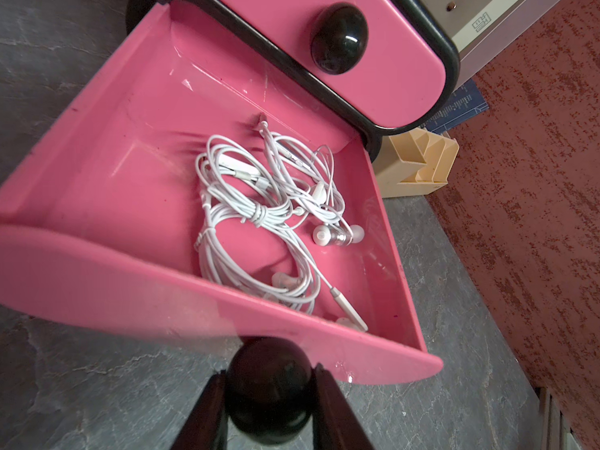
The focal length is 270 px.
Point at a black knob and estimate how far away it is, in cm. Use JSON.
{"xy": [339, 41], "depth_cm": 12.3}
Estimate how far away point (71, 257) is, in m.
0.07
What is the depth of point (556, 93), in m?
0.47
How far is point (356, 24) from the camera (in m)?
0.12
